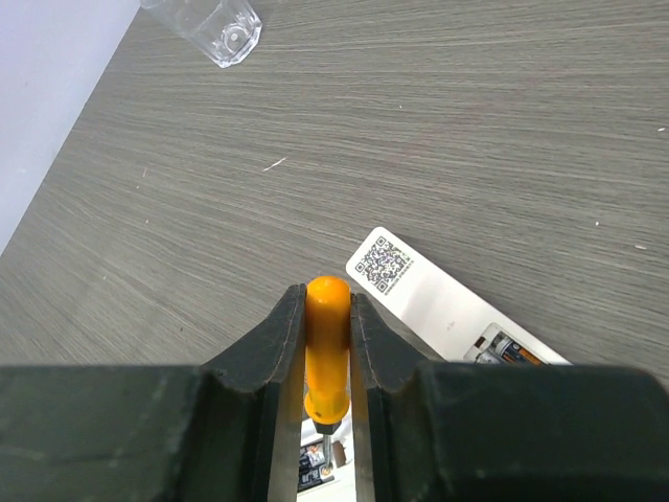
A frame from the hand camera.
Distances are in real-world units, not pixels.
**Measure point (30, 326) to point (599, 356), straight line.**
About 53.5 cm

**Of point (599, 356) and point (125, 267), is the latter farther from the camera? Write 1 for yes and 0 for no.**
1

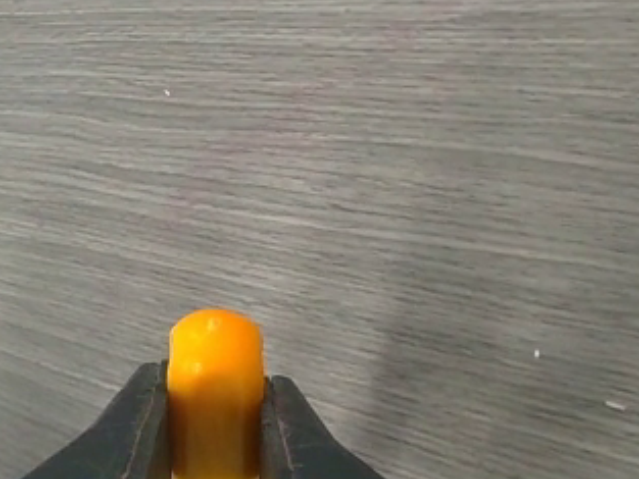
**Measure point (229, 341) to point (392, 441), straight line.**
About 10.9 cm

**Of point (229, 341) and point (392, 441), is the latter farther from the camera? Write 1 for yes and 0 for no.**
1

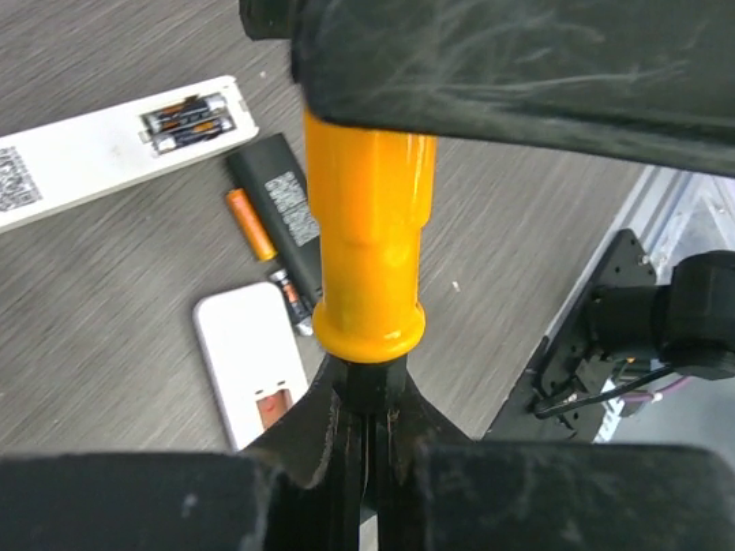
**Measure point (435, 210) to point (334, 75), straight line.**
About 34.6 cm

**Of point (435, 210) and point (599, 310), is the latter farther from the camera? Write 1 for yes and 0 for no.**
1

